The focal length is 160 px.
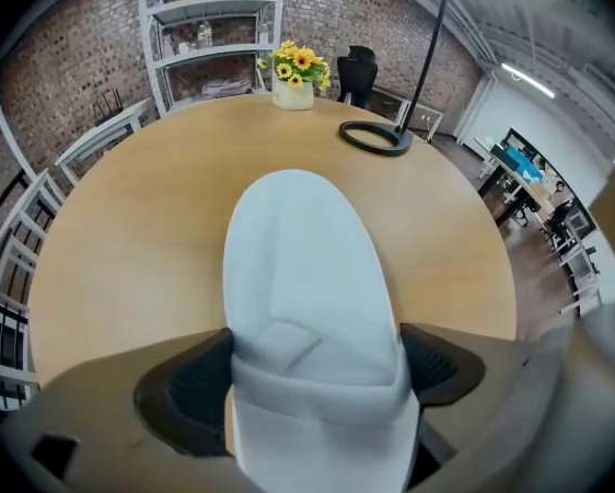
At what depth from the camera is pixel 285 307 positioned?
10.4 cm

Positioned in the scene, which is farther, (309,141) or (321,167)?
(309,141)

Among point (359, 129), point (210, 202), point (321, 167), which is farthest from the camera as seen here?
point (359, 129)

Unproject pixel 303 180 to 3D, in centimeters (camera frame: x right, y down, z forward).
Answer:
(-0.3, -5.2, 12.5)

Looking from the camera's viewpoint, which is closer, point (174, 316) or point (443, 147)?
point (174, 316)

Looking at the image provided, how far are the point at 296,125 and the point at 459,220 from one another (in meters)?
0.390

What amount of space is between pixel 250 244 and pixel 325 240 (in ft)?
0.174

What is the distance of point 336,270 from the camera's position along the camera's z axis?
0.108 m

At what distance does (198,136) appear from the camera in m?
0.292

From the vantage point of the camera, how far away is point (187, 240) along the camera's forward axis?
6.06 inches

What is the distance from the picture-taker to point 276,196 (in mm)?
121

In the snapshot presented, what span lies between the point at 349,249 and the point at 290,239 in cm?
4.2

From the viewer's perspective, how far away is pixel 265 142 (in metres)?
0.276

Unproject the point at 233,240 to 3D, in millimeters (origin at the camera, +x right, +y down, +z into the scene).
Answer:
(-54, -4, 115)

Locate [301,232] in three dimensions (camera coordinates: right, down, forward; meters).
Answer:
(-0.004, -0.010, 0.116)

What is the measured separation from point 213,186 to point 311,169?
141 mm

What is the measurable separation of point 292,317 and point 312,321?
0.013m

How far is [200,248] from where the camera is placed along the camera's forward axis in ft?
0.495

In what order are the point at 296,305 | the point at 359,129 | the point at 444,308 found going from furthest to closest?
the point at 359,129 → the point at 444,308 → the point at 296,305

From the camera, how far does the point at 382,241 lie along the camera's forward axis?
173 millimetres

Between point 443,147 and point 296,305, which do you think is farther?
point 443,147

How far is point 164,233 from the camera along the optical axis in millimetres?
156

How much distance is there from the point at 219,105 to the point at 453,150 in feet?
16.676
